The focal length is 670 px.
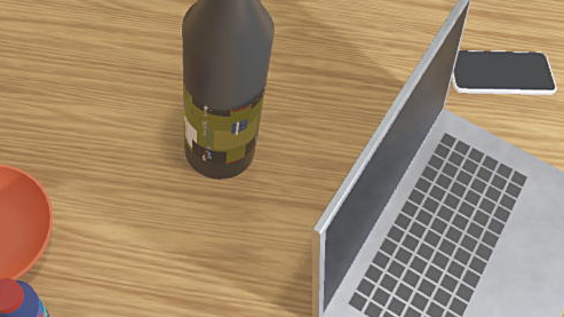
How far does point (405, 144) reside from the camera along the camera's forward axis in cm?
74.5

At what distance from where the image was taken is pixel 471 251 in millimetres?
795

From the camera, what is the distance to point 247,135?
2.443ft

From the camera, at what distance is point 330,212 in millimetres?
576

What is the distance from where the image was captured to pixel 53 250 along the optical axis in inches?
29.49

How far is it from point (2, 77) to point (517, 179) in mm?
661

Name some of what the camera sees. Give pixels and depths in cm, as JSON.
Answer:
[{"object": "laptop", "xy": [451, 247], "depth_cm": 79.4}, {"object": "bottle", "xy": [17, 311], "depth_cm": 62.8}]

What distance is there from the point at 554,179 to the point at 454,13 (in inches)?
11.07

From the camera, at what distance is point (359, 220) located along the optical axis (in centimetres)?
69.3

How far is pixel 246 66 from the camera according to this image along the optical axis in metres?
0.621

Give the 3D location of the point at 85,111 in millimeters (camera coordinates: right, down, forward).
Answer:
(-249, -59, 838)

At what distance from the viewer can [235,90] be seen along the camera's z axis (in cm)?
65.1

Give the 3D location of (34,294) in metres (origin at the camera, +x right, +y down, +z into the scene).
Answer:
(-0.240, 0.132, 0.650)
